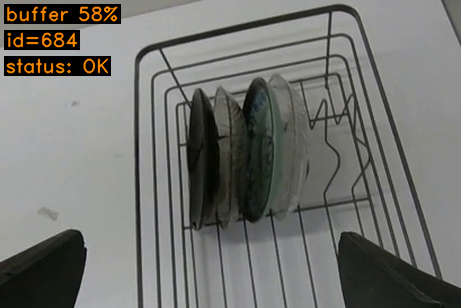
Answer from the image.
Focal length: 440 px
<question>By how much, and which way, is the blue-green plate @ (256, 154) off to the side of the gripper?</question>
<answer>32mm right</answer>
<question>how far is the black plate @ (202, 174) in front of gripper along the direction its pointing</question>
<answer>190mm</answer>
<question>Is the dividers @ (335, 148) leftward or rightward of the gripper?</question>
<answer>Right</answer>
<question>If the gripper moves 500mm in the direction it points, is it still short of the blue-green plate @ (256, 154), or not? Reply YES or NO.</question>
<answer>NO</answer>
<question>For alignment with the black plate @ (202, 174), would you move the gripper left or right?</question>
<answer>Left</answer>
